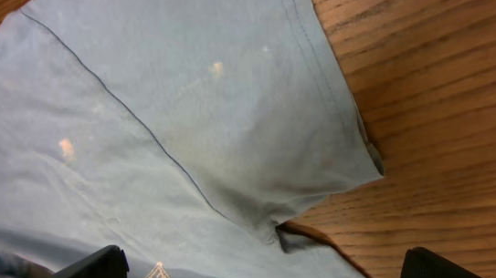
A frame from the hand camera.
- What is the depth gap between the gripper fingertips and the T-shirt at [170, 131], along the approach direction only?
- About 119 millimetres along the axis.
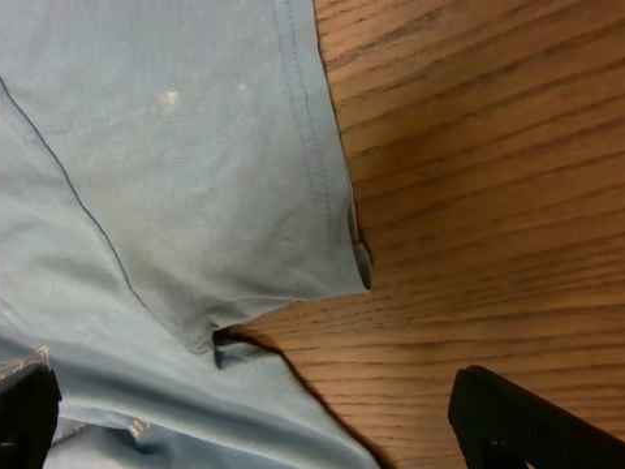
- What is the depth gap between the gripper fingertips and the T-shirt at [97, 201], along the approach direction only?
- About 122 millimetres along the axis.
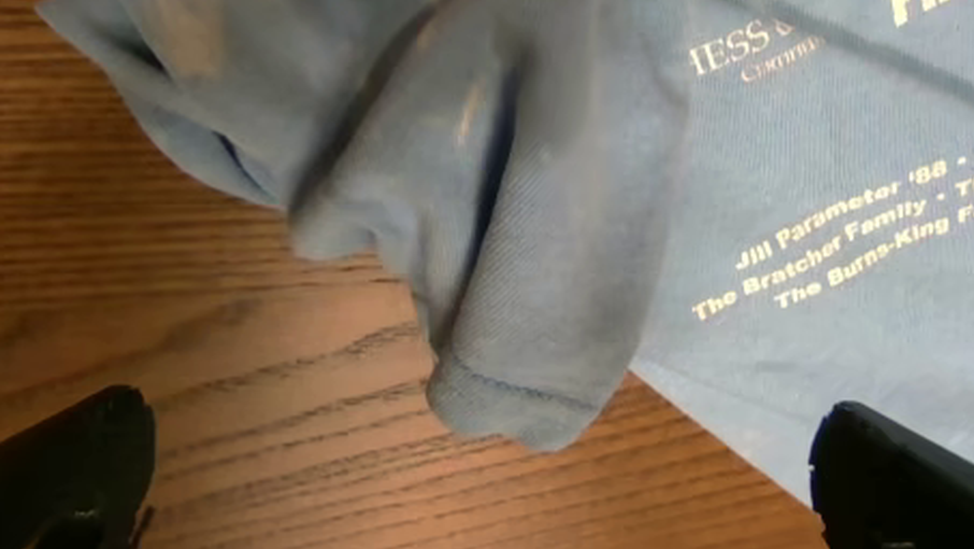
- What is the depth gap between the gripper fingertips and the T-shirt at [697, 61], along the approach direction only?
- About 77 millimetres along the axis.
